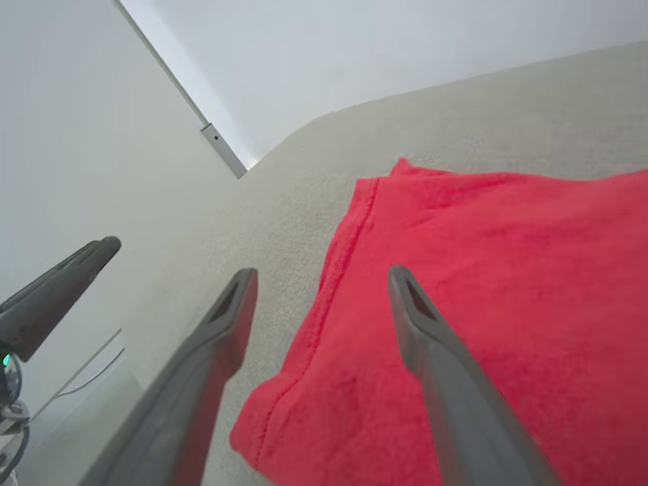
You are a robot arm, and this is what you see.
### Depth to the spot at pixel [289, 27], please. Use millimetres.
~710 mm

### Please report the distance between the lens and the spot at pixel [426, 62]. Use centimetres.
~58.6 cm

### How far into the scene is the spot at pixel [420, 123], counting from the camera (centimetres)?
~33.6 cm

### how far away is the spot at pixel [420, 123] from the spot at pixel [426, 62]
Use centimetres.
~32.5 cm

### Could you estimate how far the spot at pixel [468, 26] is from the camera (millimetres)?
~512 mm

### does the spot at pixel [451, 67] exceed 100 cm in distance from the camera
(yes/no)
No

